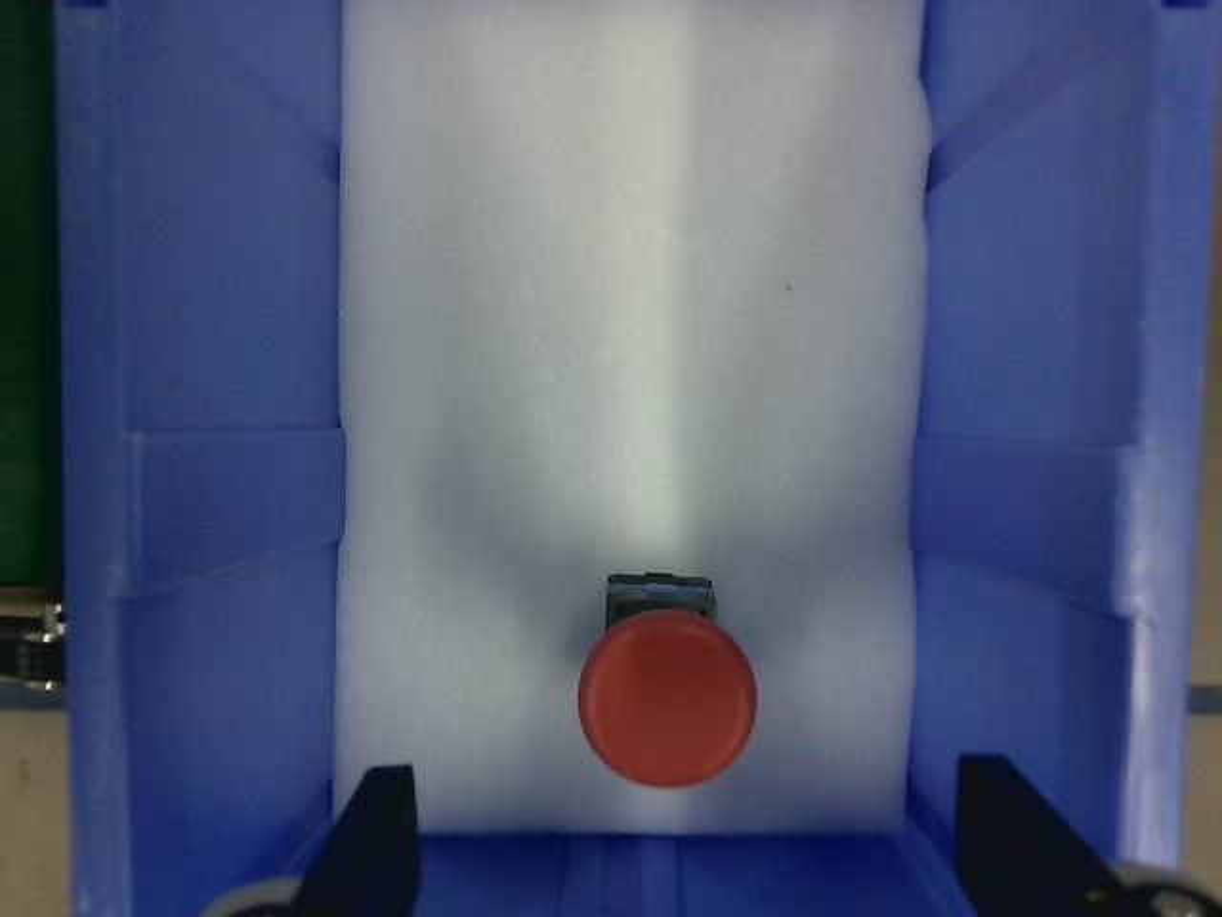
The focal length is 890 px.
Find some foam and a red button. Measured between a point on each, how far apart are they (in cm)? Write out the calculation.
Foam: at (632, 287), depth ≈ 26.1 cm
Red button: at (669, 702), depth ≈ 18.7 cm
Difference across the image ≈ 10.2 cm
Depth difference = 26.1 - 18.7 = 7.4 cm
Distance = √(difference across the image² + depth difference²) = √(10.2² + 7.4²) = 12.6 cm
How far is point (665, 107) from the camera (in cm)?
25.8
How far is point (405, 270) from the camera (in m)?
0.26
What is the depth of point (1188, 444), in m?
0.16
